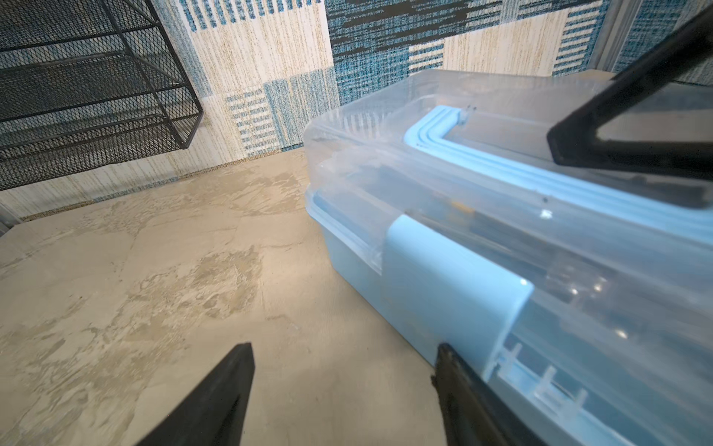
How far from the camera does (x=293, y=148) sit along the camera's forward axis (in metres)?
0.50

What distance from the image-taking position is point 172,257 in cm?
28.9

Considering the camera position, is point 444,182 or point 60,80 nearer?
point 444,182

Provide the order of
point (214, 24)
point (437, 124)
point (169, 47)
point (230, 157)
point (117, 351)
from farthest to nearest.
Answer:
point (230, 157) > point (214, 24) > point (169, 47) > point (117, 351) > point (437, 124)

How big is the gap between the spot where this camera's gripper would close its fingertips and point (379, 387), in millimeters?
87

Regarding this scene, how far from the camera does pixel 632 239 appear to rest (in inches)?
2.92

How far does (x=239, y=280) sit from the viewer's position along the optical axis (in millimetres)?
247

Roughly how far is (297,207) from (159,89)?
0.918 feet

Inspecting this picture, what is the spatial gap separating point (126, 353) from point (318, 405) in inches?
6.75

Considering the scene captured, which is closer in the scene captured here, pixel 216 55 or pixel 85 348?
pixel 85 348

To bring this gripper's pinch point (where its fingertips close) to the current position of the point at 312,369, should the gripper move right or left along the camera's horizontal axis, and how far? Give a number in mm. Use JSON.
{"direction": "left", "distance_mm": 21}

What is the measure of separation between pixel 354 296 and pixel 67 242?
42.4 cm

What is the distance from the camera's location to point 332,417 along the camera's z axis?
15.2 centimetres

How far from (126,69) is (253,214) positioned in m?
0.29

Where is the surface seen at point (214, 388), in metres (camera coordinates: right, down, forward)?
(-0.036, 0.046, 0.071)

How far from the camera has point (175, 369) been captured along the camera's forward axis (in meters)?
0.19

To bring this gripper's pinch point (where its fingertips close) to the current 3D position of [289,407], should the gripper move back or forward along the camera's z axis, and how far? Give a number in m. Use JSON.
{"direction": "forward", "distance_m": 0.066}

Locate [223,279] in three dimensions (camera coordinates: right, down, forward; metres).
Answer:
(-0.120, 0.060, 0.251)

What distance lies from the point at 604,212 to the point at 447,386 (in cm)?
7.4

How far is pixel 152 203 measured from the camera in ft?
1.30

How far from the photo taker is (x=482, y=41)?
476 mm

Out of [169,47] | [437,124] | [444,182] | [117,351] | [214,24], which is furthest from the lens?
[214,24]

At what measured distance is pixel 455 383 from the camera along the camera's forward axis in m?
0.08

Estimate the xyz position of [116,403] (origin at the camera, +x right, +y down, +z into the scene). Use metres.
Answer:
(-0.162, 0.127, 0.179)

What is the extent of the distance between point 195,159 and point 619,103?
53.8cm

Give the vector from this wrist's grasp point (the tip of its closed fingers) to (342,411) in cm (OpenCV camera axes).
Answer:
(0.0, 6.2, 6.0)

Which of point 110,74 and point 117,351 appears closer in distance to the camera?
point 117,351
